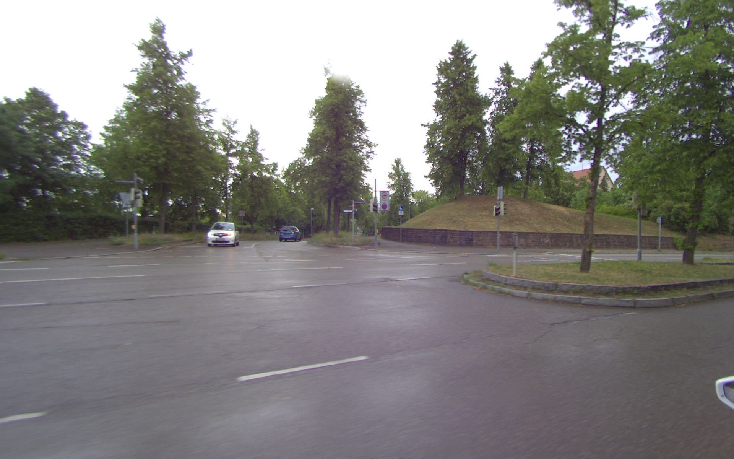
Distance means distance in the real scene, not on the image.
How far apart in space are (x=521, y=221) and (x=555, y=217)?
18.8ft

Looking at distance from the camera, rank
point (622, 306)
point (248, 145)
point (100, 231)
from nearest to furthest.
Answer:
point (622, 306) < point (100, 231) < point (248, 145)

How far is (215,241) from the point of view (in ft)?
77.2

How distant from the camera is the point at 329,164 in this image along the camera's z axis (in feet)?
98.0

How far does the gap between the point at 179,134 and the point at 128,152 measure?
136 inches

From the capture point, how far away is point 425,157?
134 ft

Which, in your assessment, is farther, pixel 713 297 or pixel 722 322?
pixel 713 297

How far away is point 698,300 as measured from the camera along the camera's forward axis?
8.29 m

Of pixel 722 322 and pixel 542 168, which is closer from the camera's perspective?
pixel 722 322

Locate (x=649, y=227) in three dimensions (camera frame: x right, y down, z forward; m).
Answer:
(29.54, -0.51, 39.79)

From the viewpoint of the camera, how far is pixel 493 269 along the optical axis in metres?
9.83

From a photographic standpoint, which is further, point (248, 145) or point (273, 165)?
point (273, 165)

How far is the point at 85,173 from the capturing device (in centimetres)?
2563

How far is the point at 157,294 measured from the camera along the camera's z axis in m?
7.15

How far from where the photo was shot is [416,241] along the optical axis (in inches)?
1154

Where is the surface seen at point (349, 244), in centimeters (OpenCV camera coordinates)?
(-129, 80, 2465)

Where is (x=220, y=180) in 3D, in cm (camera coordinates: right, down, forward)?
(-1561, -518, 3936)

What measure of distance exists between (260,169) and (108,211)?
20795mm

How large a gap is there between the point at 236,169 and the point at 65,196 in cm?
1506

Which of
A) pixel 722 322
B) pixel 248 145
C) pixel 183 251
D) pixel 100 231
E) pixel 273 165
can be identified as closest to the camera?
pixel 722 322

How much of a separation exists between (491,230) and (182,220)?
31129mm

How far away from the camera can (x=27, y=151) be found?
1982 centimetres

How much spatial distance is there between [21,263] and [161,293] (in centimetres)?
765
